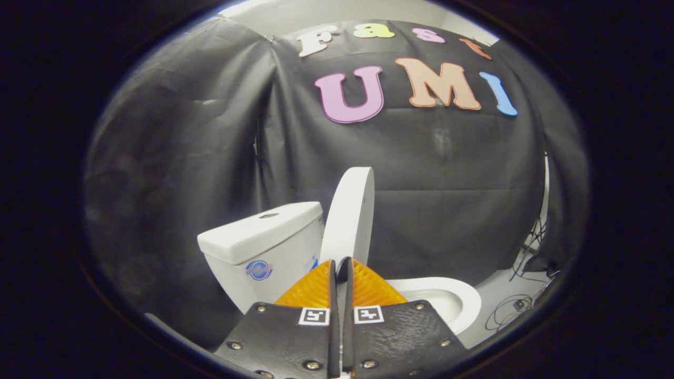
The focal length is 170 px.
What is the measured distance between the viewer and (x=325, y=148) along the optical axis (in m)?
0.677

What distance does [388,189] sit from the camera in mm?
631

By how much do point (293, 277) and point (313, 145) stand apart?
1.925 feet

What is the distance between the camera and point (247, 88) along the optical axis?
1.633ft

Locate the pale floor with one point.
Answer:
[500,292]

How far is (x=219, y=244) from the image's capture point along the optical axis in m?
0.174

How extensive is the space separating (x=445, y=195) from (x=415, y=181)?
134 mm

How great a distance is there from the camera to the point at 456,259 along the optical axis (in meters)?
0.582

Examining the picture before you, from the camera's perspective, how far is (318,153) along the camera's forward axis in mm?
689

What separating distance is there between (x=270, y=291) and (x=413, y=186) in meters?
0.579

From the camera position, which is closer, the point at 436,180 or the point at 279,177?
the point at 436,180

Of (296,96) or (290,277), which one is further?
(296,96)

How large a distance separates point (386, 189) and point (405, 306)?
1.941ft

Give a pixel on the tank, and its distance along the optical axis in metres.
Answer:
(263, 242), 0.218 metres

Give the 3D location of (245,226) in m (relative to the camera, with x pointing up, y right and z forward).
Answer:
(-0.057, -0.162, 0.254)

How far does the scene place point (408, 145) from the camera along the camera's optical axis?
0.580 m

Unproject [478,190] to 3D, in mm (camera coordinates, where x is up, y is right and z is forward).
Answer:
(25, 531, 517)

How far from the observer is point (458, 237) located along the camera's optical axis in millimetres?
568
